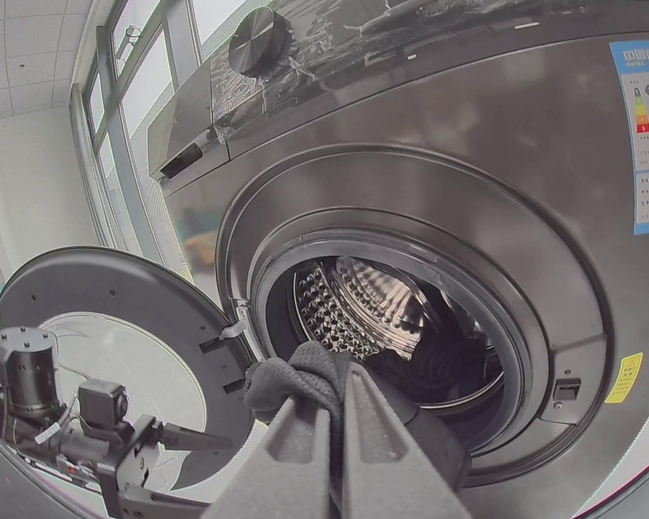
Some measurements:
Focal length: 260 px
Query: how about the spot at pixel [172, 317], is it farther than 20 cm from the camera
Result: yes
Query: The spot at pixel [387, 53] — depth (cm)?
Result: 12.2 cm
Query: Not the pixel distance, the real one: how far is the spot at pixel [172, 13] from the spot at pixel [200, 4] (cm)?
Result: 16.4 cm
